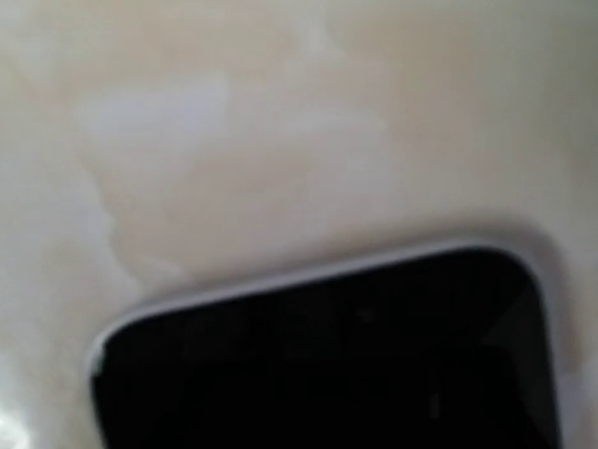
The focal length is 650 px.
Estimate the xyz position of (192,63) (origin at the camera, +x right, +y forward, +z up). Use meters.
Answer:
(-0.017, 0.101, 0.025)

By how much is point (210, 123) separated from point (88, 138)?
0.76 inches

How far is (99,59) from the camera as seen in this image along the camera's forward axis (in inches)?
3.92

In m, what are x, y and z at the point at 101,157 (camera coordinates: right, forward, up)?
(-0.031, 0.100, 0.011)

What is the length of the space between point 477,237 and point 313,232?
1.07 inches

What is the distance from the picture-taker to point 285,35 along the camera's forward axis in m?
0.102

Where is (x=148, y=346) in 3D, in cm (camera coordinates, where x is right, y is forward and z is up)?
(-2.3, 9.8, -1.9)

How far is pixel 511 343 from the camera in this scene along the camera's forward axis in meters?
0.100

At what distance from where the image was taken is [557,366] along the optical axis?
10.8cm

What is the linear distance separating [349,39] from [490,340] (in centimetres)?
5.3

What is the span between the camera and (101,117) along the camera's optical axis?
10.0cm

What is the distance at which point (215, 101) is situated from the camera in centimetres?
10.1

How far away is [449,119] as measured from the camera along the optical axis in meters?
0.104

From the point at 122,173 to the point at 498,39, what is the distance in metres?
0.065

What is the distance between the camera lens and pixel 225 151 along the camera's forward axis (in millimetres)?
102

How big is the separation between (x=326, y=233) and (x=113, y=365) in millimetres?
40

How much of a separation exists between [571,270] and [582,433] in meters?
0.030

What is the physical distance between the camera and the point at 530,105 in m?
0.105
